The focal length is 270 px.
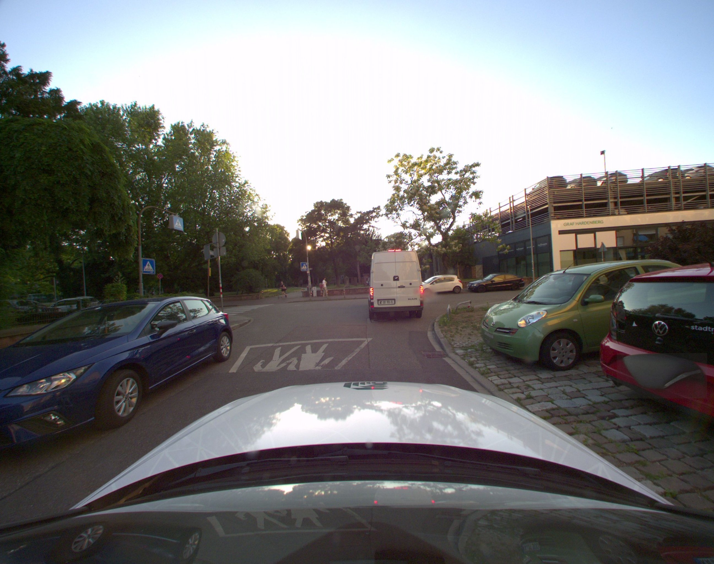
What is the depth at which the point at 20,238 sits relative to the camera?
646 centimetres

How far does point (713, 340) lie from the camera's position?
2063 mm

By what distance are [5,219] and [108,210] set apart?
167cm

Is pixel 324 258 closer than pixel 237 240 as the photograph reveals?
No

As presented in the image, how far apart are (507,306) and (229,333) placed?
580 centimetres

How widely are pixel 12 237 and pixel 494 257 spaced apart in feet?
126

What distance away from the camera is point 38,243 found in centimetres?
672

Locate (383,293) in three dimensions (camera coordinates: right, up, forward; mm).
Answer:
(755, -474, 9509)

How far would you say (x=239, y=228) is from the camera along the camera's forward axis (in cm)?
2809

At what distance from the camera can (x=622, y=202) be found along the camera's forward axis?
95.1ft

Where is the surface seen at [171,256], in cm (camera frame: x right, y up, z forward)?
(-2042, 252, 2861)

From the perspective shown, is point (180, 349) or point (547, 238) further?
point (547, 238)

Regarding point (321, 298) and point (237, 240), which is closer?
point (321, 298)

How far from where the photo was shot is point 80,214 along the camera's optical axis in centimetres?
630

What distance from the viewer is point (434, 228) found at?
23411 mm

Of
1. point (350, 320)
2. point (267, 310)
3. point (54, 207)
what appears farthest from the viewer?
point (267, 310)

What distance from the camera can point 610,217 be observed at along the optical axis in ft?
78.8

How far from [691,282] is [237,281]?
99.0ft

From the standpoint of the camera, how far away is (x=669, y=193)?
24.3 meters

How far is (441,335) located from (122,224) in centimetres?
888

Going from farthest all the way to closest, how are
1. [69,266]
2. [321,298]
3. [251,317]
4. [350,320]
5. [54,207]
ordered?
[69,266]
[321,298]
[251,317]
[350,320]
[54,207]

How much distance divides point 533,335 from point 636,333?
1508 mm

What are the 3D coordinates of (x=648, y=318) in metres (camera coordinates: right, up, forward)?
(2.72, -0.36, 2.54)
